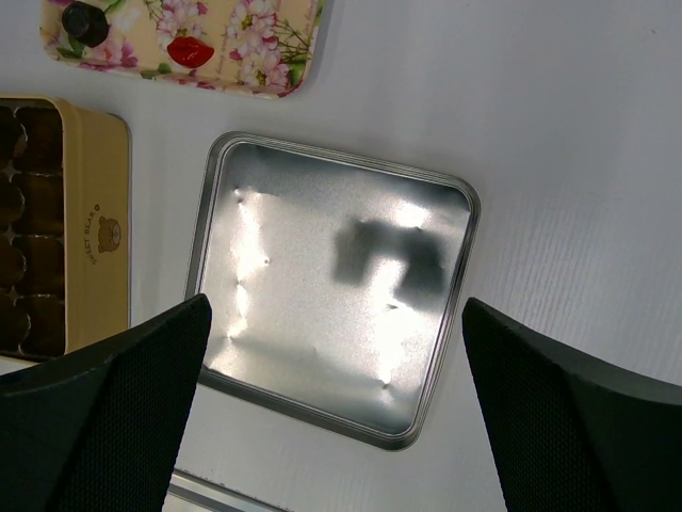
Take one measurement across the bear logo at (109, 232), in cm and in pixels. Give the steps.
True size: about 2.3 cm
Edges: (109, 219), (109, 251)
Apparent size = 251 - 219 = 32 px
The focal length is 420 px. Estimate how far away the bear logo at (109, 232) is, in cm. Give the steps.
Depth = focal length * true size / apparent size = 420 * 2.3 / 32 = 30.2 cm
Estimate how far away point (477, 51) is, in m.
0.25
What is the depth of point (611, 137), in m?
0.24
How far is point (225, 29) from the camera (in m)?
0.28
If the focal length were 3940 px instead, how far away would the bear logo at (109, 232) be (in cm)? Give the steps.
Depth = focal length * true size / apparent size = 3940 * 2.3 / 32 = 283.2 cm
